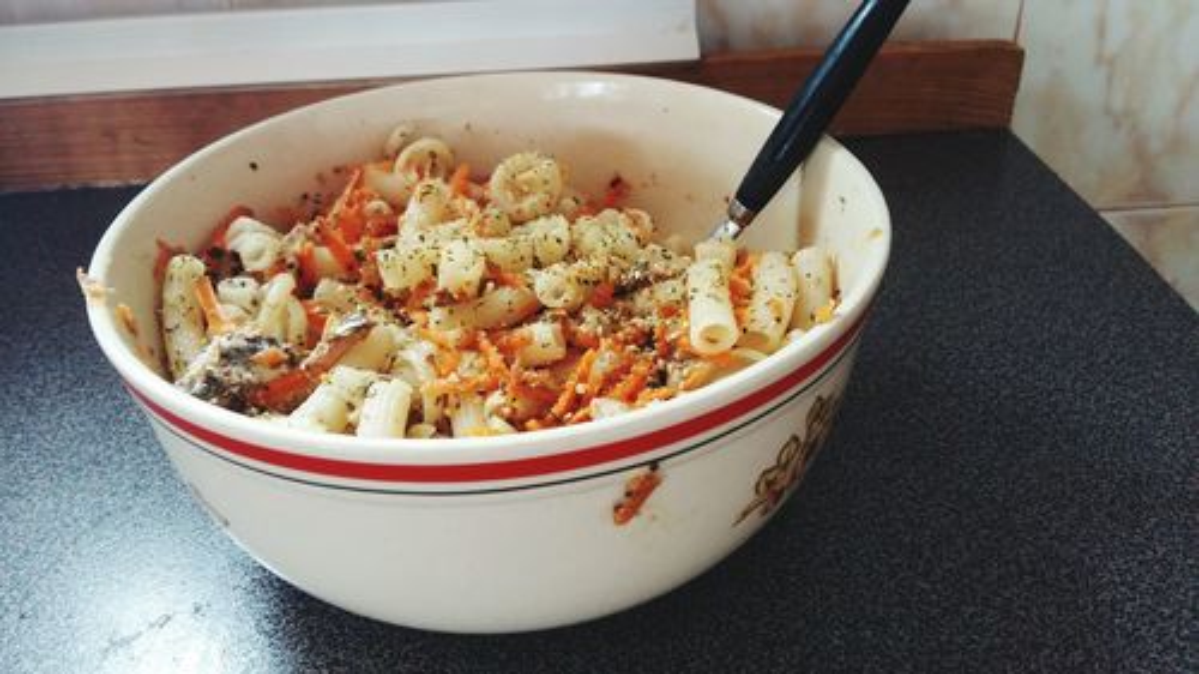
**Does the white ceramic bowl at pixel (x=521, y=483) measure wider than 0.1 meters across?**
Yes.

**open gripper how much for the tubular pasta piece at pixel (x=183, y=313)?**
The tubular pasta piece at pixel (x=183, y=313) has a width of 0.013 meters.

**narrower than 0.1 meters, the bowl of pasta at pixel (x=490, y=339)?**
No.

